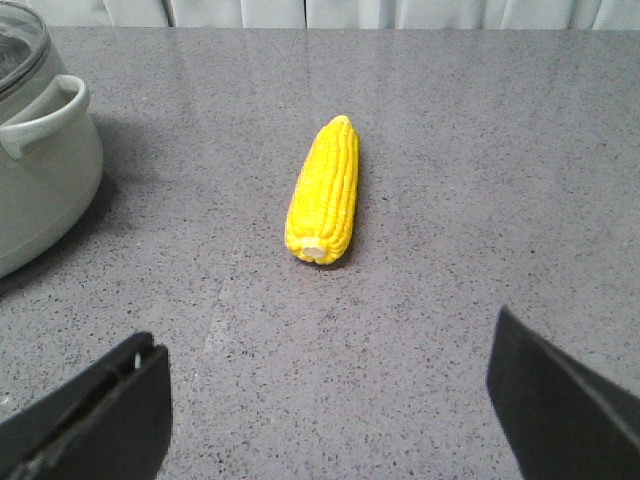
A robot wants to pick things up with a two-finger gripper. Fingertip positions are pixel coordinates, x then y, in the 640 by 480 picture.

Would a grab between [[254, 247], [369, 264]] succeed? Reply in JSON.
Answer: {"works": false, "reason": "off_balance"}

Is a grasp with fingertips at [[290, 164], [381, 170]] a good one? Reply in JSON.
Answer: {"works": true}

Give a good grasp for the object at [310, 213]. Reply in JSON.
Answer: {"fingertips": [[292, 184], [368, 188]]}

